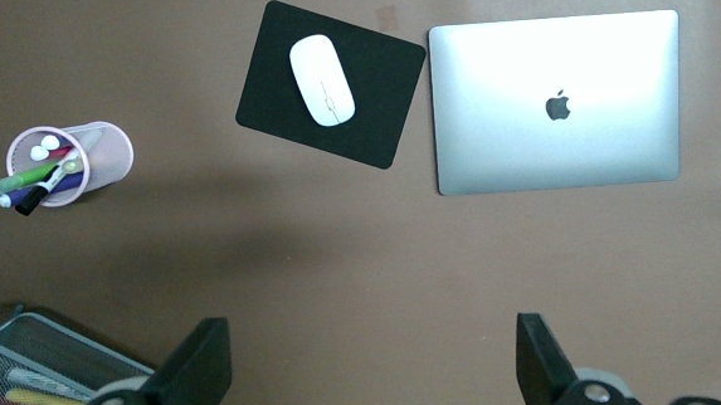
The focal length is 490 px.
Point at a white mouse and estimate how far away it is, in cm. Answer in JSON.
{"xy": [320, 76], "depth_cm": 58.8}
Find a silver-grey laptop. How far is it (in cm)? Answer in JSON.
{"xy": [549, 103], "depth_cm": 60.3}
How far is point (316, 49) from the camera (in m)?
0.59
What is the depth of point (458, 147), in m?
0.61
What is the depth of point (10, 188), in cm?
51.4
